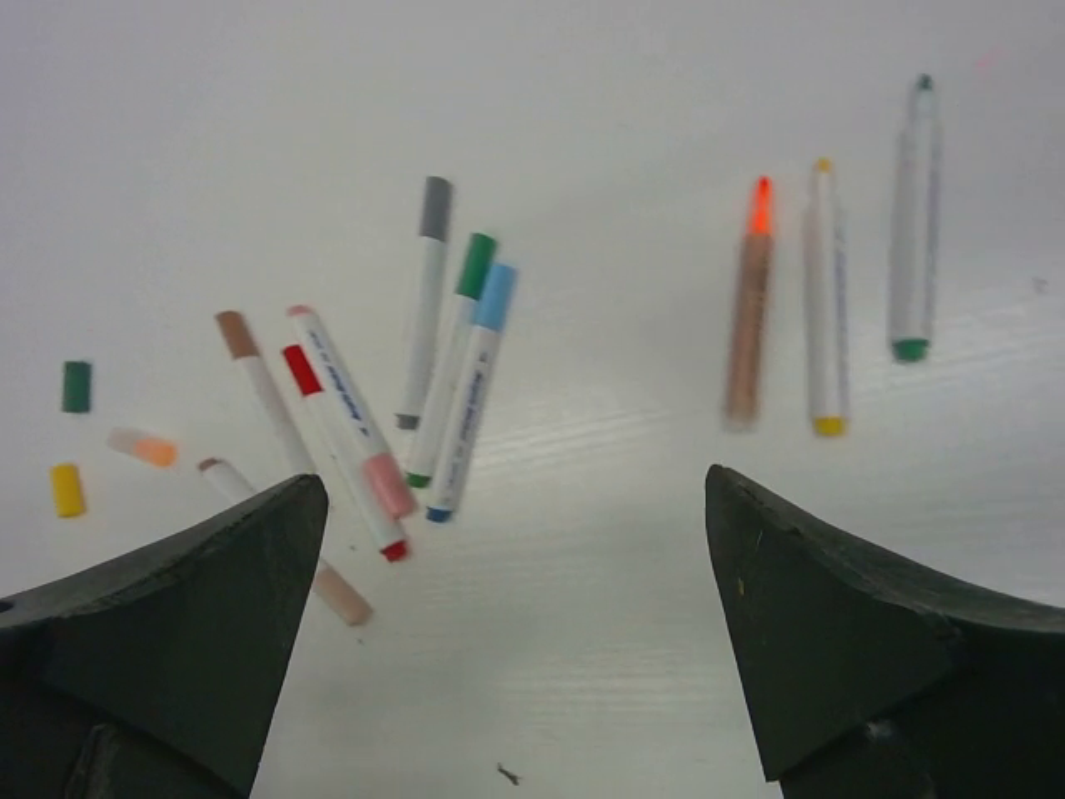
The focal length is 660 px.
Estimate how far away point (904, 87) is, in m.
0.261
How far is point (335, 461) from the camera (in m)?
0.329
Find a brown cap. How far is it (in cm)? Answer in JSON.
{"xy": [230, 320], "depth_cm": 35.4}
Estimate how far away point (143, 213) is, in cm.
38.8
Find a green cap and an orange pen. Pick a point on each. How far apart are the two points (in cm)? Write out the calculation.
Green cap: pixel (483, 245), depth ≈ 30.8 cm
Orange pen: pixel (756, 257), depth ≈ 26.7 cm
Offset in the image plane ≈ 11.5 cm
Depth offset = 30.8 - 26.7 = 4.1 cm
Distance = √(offset in the image plane² + depth offset²) = √(11.5² + 4.1²) = 12.2 cm
